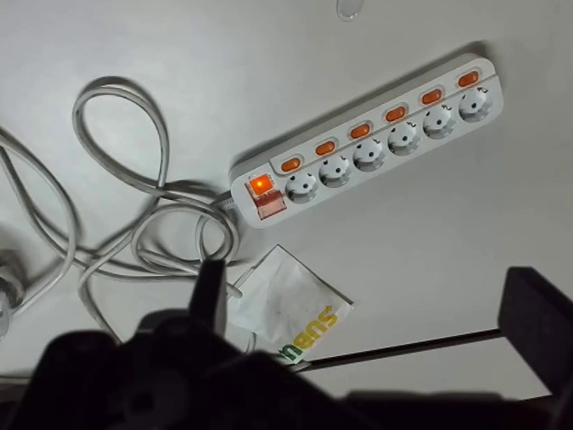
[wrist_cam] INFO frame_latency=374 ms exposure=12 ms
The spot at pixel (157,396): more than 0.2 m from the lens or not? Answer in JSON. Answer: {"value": false}
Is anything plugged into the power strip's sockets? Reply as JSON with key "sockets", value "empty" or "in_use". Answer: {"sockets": "empty"}
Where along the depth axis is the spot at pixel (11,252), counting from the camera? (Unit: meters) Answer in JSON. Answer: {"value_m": 0.611}
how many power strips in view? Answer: just one
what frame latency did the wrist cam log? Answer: 374 ms
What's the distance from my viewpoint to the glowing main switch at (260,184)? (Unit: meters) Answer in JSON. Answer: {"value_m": 0.585}
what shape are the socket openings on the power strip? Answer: round
